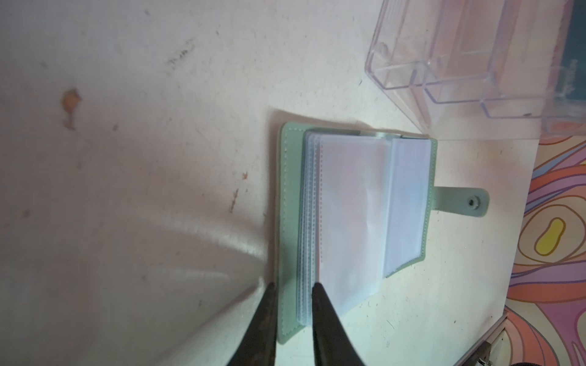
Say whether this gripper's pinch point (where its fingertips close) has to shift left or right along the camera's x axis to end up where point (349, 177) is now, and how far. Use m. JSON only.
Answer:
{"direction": "right", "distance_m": 0.031}

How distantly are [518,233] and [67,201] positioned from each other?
75.4 cm

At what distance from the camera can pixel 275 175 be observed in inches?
3.90

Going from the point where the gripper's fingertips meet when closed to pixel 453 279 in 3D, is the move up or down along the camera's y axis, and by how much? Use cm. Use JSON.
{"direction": "down", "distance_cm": 7.0}

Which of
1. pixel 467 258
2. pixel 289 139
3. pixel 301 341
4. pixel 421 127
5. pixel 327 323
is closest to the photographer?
pixel 327 323

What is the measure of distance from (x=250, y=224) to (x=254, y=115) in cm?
4.6

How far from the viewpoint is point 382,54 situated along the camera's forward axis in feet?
0.42

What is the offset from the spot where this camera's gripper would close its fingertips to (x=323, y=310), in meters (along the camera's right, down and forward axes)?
(0.011, -0.006, -0.019)

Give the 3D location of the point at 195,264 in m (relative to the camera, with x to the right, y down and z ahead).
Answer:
(-0.041, 0.032, 0.084)

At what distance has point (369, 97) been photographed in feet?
0.41

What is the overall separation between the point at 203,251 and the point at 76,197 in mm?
43

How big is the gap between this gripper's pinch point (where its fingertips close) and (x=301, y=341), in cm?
5.1

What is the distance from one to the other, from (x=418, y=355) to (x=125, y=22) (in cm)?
34.4

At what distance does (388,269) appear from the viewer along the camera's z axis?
0.506 ft

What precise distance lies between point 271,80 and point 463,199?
0.545 ft

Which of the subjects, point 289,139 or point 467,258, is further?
point 467,258

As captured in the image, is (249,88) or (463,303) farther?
(463,303)

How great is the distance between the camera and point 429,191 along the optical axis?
0.17 meters

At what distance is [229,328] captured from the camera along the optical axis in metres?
0.10

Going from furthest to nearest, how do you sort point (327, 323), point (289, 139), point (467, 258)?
1. point (467, 258)
2. point (289, 139)
3. point (327, 323)

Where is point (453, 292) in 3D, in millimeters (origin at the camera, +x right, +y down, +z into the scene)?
(211, 140, 272)

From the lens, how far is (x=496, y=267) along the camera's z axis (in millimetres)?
403

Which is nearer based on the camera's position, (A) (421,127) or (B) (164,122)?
(B) (164,122)

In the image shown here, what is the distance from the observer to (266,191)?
98 mm

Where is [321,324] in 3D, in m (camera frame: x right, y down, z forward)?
(0.009, 0.046, 0.069)

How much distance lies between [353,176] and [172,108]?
88mm

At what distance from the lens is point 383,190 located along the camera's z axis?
127 millimetres
